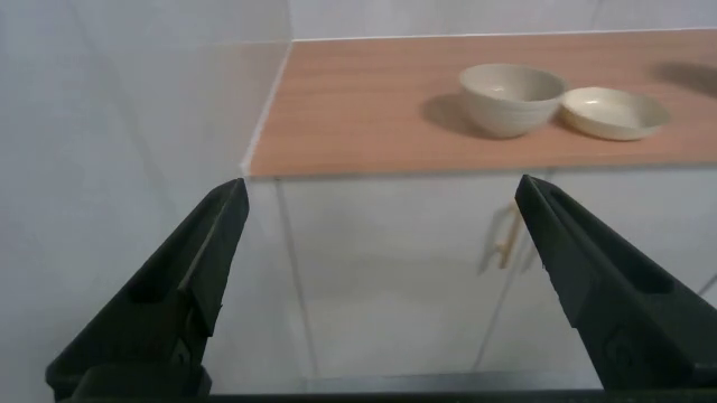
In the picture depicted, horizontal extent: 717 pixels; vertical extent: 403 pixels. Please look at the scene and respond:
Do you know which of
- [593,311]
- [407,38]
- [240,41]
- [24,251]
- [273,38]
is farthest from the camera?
[407,38]

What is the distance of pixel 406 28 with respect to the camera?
0.930 metres

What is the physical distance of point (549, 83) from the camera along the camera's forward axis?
540 mm

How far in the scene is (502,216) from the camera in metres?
0.577

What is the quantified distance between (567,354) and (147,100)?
3.358 feet

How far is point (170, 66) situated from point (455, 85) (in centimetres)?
54.0

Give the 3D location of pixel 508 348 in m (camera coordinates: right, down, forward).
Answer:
(0.359, 0.344, 0.863)

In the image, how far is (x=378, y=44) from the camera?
2.946ft

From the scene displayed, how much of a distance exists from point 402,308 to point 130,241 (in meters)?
0.577

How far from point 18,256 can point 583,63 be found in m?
1.005

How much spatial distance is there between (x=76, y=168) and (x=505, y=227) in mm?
562

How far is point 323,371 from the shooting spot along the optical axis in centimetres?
93.4

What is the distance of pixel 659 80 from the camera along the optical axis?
2.462 feet

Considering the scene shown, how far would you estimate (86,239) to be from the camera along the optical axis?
213 millimetres

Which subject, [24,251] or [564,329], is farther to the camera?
[564,329]

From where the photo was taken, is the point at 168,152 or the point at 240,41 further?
the point at 240,41

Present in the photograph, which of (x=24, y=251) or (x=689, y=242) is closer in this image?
(x=24, y=251)

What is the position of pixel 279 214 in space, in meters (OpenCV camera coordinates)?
(-0.119, 0.014, 0.553)

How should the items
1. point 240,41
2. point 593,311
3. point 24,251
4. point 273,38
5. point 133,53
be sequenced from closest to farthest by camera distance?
point 593,311, point 24,251, point 133,53, point 240,41, point 273,38

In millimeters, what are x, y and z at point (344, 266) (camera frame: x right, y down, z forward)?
(-24, 111, 648)

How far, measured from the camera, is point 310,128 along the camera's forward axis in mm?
556

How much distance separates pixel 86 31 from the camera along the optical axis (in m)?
0.213

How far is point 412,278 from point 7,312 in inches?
22.90
